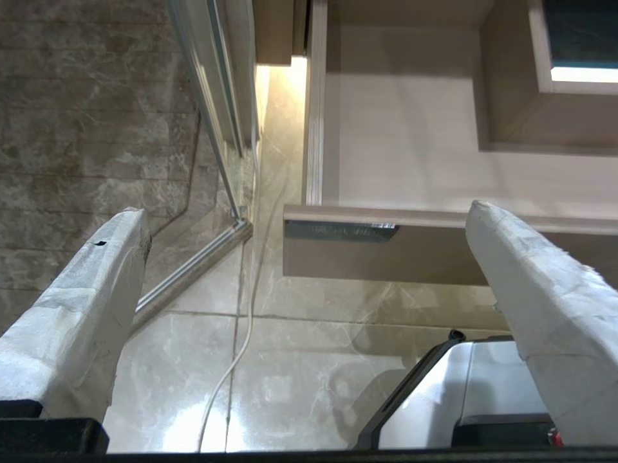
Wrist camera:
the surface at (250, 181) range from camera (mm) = 736
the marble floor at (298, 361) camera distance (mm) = 677
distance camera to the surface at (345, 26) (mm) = 598
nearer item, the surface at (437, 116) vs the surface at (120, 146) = surface at (437, 116)
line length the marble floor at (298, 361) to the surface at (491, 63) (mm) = 509
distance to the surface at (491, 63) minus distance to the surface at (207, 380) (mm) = -87
